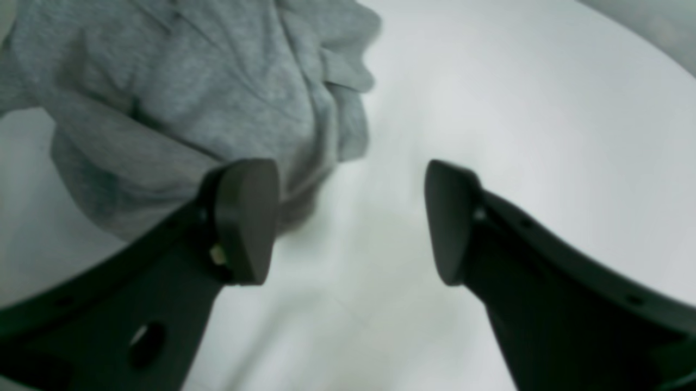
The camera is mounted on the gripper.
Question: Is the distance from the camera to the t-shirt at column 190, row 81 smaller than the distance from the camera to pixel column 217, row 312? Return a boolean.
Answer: false

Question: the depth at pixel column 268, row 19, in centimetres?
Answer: approx. 26.9 cm

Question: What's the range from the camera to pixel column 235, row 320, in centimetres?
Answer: approx. 20.9 cm

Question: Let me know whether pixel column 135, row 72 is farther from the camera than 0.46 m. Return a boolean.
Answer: false

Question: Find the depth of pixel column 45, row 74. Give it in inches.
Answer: approx. 9.1 in

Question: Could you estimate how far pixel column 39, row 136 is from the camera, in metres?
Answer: approx. 0.230 m

